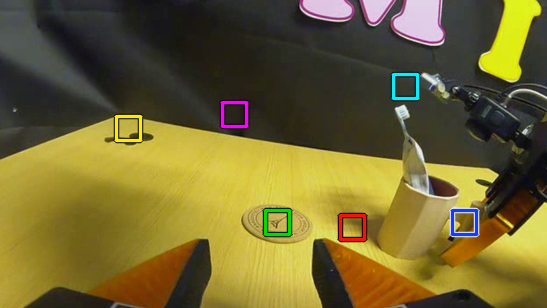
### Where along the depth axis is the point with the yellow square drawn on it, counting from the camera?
59.7 cm

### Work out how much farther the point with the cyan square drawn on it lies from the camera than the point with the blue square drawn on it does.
34.6 cm

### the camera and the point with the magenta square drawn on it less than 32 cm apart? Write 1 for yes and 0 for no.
0

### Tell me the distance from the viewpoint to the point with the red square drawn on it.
36.8 cm

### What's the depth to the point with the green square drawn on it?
35.7 cm

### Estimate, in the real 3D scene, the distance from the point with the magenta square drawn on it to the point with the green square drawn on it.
39.1 cm

